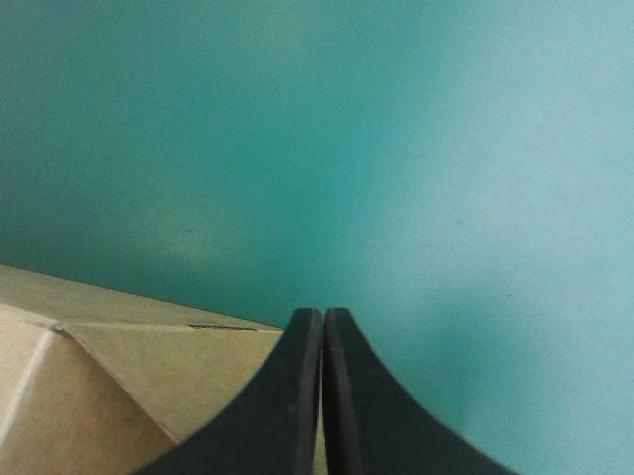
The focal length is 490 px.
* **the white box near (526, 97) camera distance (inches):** Not in this picture
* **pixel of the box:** (119, 366)
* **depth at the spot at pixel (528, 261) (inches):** 10.2
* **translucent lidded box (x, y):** No translucent lidded box in this image
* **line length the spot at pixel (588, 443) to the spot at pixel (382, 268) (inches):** 5.2
